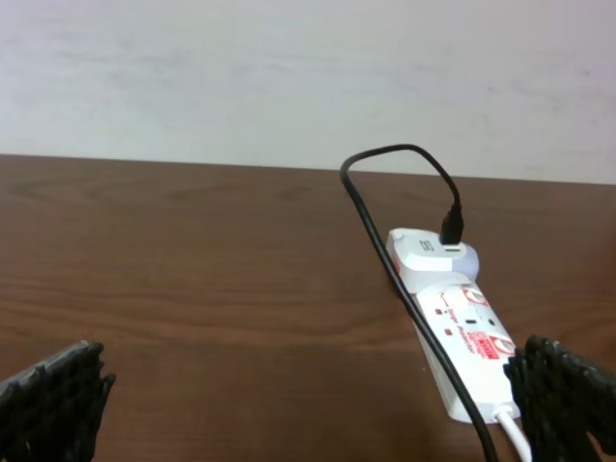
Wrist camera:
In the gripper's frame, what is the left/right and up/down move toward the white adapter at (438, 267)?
Right 4.5 inches / down 4.0 inches.
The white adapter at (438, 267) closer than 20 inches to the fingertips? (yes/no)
Yes.
